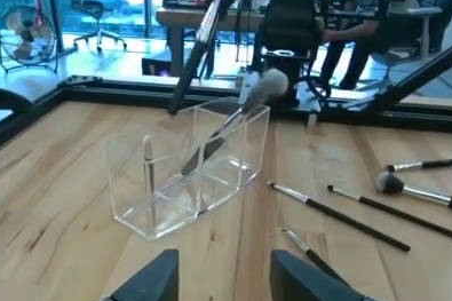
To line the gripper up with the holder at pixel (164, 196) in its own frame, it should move 4 cm to the left and 7 cm down.
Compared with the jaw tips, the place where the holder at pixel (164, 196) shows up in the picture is higher.
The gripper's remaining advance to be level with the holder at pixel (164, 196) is 27 cm.
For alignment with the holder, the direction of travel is left.
